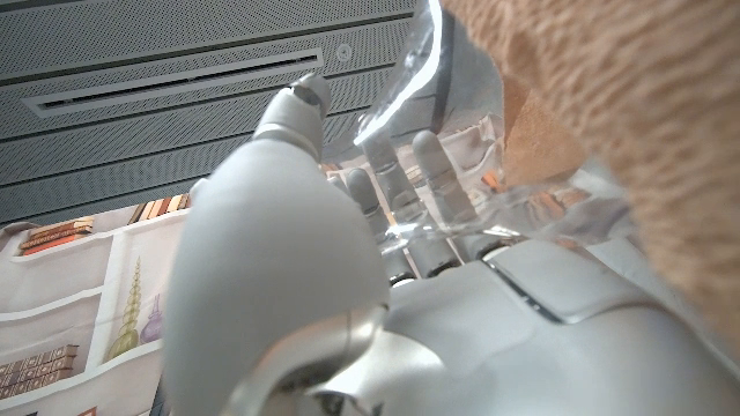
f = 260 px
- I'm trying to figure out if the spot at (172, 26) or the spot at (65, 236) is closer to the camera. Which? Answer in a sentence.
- When the spot at (172, 26) and the spot at (65, 236) are compared by distance to the camera, the closer is the spot at (65, 236).
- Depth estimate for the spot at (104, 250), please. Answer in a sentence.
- The spot at (104, 250) appears at a camera distance of 0.61 meters.
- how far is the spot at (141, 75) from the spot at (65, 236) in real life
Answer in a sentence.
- In the real scene, the spot at (65, 236) and the spot at (141, 75) are separated by 0.77 meters, point to point.
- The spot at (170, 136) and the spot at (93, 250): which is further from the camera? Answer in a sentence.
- Of the pair the spot at (170, 136) and the spot at (93, 250), the one farther out is the spot at (170, 136).
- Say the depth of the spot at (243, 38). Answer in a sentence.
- From where the picture was taken, the spot at (243, 38) is about 1.10 meters away.
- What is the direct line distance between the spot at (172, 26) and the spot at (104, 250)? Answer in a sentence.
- distance from the spot at (172, 26) to the spot at (104, 250) is roughly 0.87 meters
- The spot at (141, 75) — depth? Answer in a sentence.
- Measured from the camera, the spot at (141, 75) is 1.09 meters away.
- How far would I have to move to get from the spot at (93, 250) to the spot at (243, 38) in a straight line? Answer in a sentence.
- The estimated distance from the spot at (243, 38) to the spot at (93, 250) is 0.92 meters.
